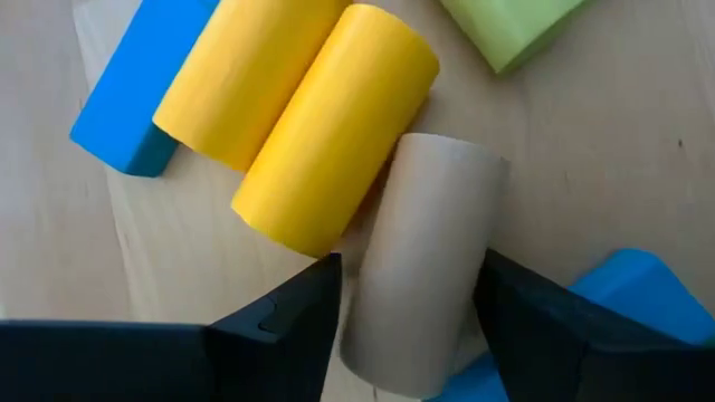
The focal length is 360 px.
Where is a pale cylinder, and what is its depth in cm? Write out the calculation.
Pixel: (438, 211)
Edge pixels: (367, 250), (476, 279)
Size in the image = sqrt((476 - 367)^2 + (279 - 250)^2) = 113 px
Real size ≈ 2.6 cm
Depth = focal length * real size / size in the image = 360 * 2.6 / 113 = 8.3 cm
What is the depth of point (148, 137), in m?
0.108
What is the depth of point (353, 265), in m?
0.112
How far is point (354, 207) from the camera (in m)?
0.093
